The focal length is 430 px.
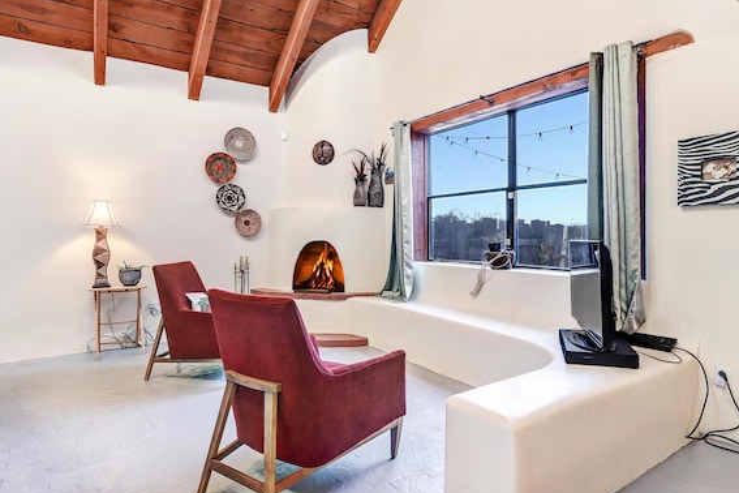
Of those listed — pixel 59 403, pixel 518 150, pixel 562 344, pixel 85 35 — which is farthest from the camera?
pixel 85 35

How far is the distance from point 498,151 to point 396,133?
119 cm

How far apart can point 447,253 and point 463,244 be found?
0.23 m

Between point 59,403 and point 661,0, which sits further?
point 59,403

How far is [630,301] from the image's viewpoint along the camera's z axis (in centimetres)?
265

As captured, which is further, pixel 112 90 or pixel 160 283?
pixel 112 90

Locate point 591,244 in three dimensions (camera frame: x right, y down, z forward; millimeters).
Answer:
(1233, -12, 2365)

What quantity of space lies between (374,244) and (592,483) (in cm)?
347

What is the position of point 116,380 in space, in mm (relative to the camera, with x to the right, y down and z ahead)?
(-2037, 1075, 3615)

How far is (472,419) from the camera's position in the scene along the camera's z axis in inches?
69.0

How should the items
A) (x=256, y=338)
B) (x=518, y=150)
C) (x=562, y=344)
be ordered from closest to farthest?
(x=256, y=338), (x=562, y=344), (x=518, y=150)

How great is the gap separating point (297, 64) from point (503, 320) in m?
4.22

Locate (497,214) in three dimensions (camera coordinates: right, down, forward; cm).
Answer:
(120, -30, 400)

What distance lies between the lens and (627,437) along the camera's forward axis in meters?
2.01

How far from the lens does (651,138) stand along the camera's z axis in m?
2.66

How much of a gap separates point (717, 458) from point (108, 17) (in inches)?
236

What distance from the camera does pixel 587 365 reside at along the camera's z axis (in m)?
2.25

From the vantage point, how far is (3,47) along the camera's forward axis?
165 inches

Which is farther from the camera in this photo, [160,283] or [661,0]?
[160,283]

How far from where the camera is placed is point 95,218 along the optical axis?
14.3ft

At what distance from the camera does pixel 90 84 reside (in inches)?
180

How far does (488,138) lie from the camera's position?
4.10m

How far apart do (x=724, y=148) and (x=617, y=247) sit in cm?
77
